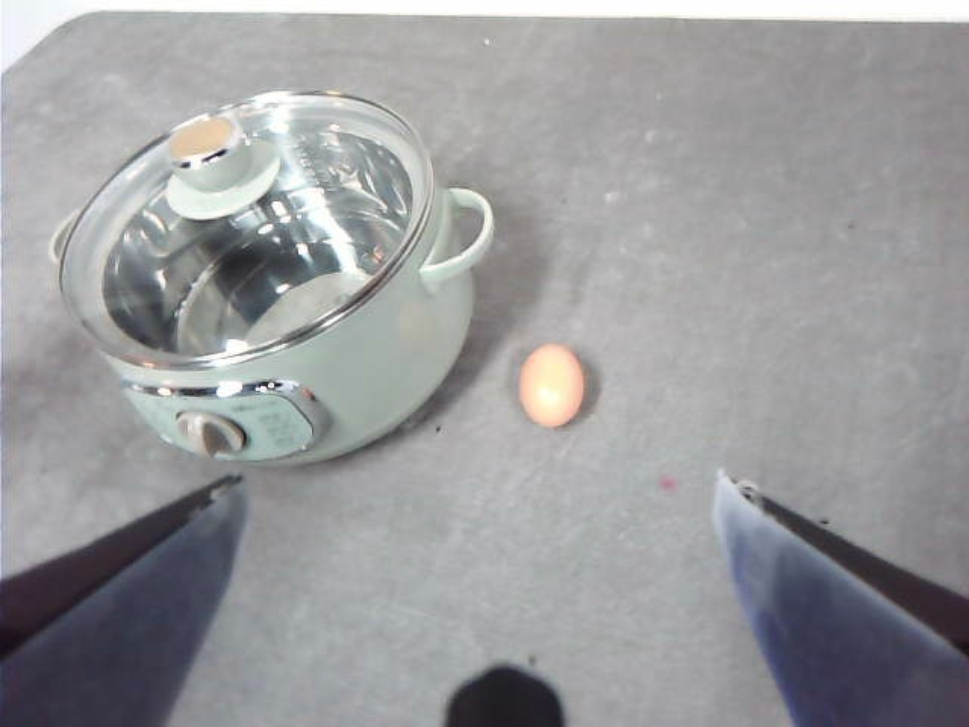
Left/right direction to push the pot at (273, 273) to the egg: right.
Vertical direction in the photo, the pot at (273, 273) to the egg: down.
